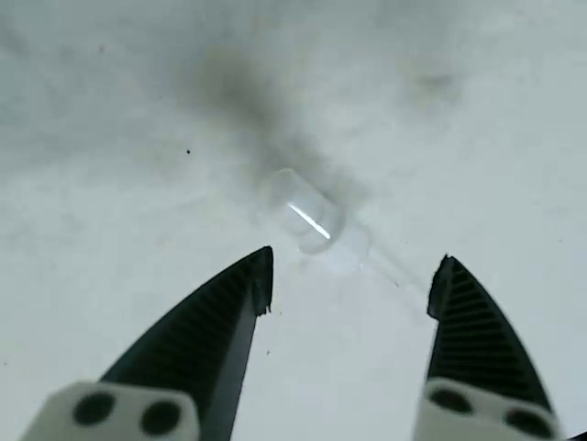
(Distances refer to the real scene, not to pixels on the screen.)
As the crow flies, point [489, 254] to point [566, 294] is 0.106 metres.
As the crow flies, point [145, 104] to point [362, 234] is 0.113 metres.
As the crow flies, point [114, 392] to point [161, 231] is 0.091 metres.
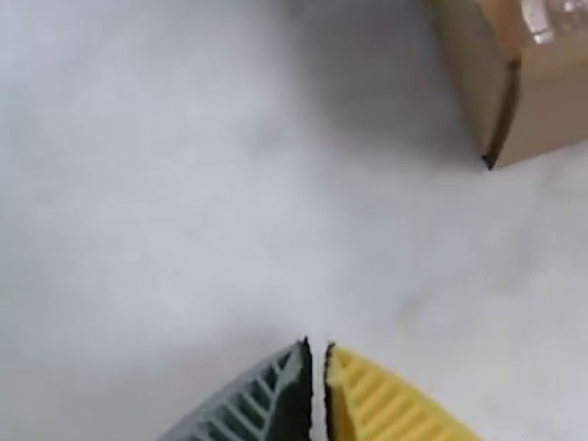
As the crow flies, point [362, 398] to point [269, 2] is 0.097 metres.
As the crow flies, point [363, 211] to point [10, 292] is 0.084 metres.
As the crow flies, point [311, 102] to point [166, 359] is 0.068 metres.
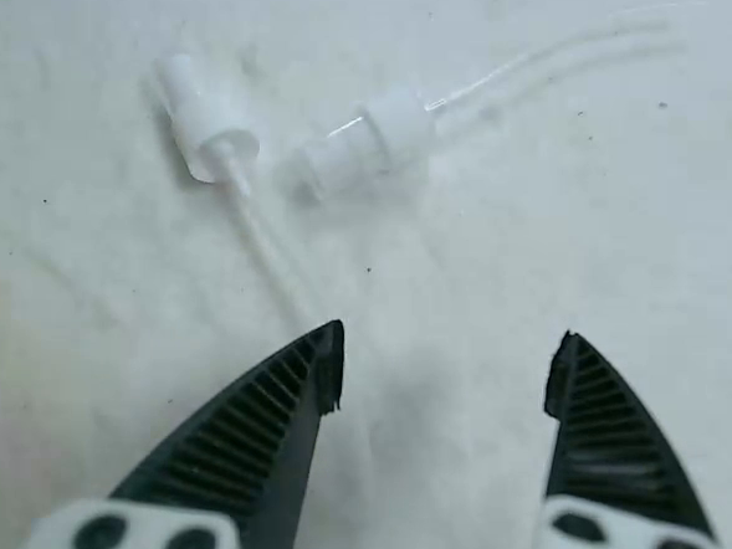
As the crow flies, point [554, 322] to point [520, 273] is 0.019 metres.
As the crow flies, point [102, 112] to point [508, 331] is 0.164 metres.
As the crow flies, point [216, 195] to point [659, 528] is 0.164 metres.
